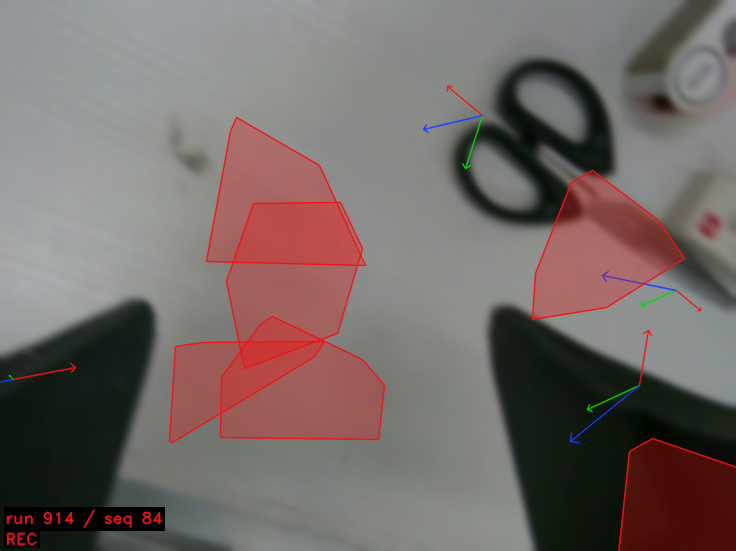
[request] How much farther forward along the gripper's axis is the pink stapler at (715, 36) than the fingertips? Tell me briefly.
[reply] The pink stapler at (715, 36): 108 mm.
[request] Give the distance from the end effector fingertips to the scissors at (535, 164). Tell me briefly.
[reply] Around 123 mm, I'd say.
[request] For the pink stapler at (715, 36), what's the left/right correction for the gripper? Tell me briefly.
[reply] About 143 mm right, I think.
